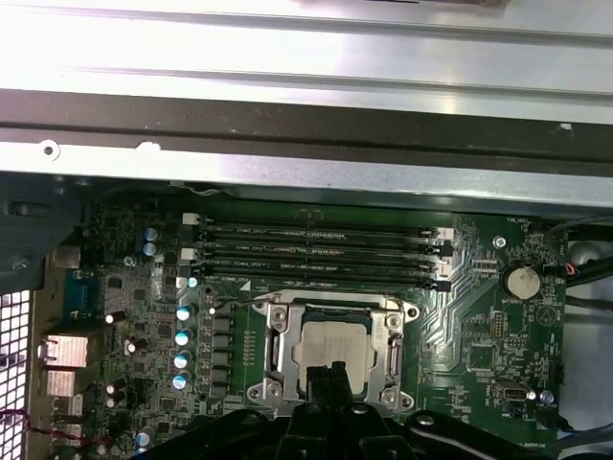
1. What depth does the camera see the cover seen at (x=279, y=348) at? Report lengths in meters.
About 0.23 m from the camera.
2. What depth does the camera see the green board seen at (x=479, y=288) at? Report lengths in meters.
About 0.23 m from the camera.
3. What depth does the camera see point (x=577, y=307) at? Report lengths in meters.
About 0.25 m from the camera.
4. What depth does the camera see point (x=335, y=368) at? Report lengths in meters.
About 0.15 m from the camera.
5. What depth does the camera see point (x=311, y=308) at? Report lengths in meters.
About 0.23 m from the camera.
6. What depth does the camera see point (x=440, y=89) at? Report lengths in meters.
About 0.26 m from the camera.
